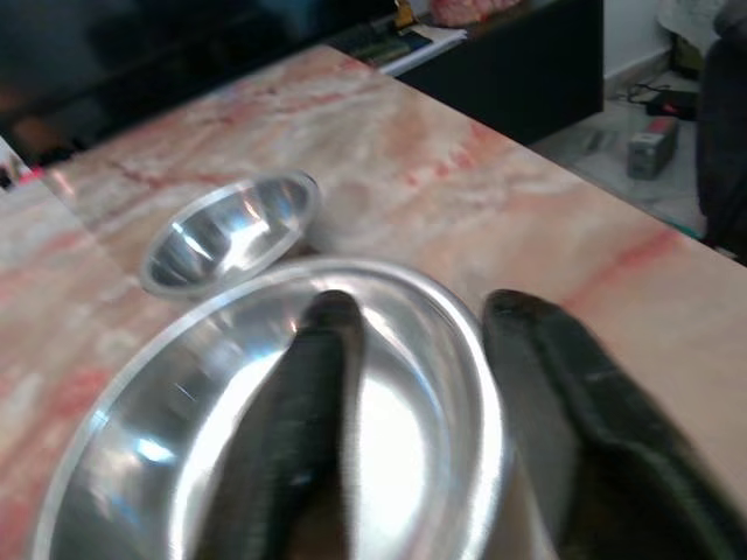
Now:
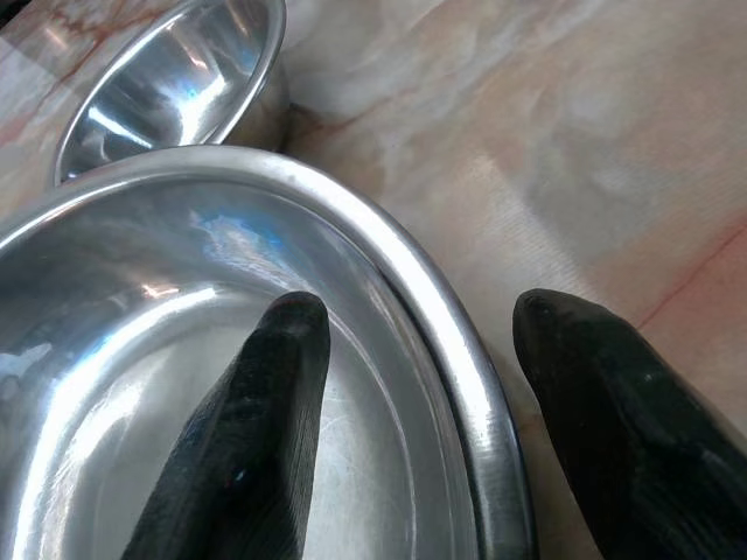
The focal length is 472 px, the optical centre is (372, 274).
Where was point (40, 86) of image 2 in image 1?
[96, 213]
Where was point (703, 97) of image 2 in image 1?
[531, 262]
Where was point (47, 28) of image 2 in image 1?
[105, 173]
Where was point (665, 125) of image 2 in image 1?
[514, 273]
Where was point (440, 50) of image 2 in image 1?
[404, 226]
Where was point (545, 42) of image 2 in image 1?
[461, 229]
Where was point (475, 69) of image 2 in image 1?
[423, 237]
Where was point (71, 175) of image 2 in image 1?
[158, 267]
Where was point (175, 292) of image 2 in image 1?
[227, 340]
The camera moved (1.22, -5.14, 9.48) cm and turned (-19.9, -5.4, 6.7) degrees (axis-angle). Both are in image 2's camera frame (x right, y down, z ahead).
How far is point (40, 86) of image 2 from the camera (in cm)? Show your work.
In image 1: (96, 213)
Lens distortion: small
With the camera's turn undone = (96, 213) rotated by (19.9, 5.4, -6.7) degrees = (114, 73)
Shift in x = 114 − 40 = 74 px
Pixels from centre = 114 − 372 = -258 px
Depth = (focal length × move right − pixels from centre × move ahead) / shift = (472 × 1.22 − (-258) × 9.48) / 74 = (575.84 − (-2445.84)) / 74 = 3021.68 / 74 = 40.8 cm
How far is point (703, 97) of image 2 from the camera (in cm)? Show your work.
In image 1: (531, 262)
Lens distortion: small
With the camera's turn undone = (531, 262) rotated by (19.9, 5.4, -6.7) degrees = (585, 61)
Shift in x = 585 − 703 = -118 px
Pixels from centre = 585 − 372 = 213 px
Depth = (focal length × move right − pixels from centre × move ahead) / shift = (472 × 1.22 − 213 × 9.48) / (-118) = (575.84 − 2019.24) / (-118) = -1443.4 / (-118) = 12.2 cm
